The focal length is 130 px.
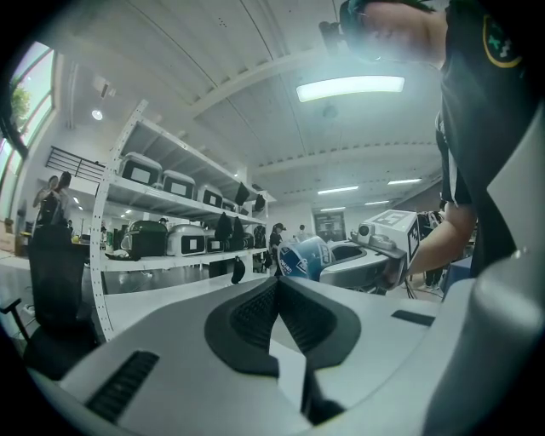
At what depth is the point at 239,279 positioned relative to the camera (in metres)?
1.236

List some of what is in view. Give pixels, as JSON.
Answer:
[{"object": "tape", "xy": [306, 256]}]

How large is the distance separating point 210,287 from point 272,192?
363.0cm

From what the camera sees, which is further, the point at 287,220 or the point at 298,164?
the point at 287,220

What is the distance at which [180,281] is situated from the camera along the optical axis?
246.7cm

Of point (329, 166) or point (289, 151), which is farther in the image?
point (329, 166)

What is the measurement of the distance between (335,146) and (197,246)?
113.38 inches

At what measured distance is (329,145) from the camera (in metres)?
2.285

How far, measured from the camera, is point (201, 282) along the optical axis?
1.438 meters

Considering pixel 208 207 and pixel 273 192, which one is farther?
pixel 273 192

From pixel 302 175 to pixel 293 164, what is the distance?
31.77 inches

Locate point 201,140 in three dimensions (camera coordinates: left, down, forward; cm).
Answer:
(117.3, -120.9, 172.3)

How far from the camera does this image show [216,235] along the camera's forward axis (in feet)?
3.595

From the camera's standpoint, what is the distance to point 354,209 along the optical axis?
6.127 metres

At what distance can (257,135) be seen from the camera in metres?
2.056

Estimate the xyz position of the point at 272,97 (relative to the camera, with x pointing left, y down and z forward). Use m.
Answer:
(0.024, -1.575, 1.342)

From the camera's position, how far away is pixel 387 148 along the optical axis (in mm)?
2046

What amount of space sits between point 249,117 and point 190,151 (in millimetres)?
1286
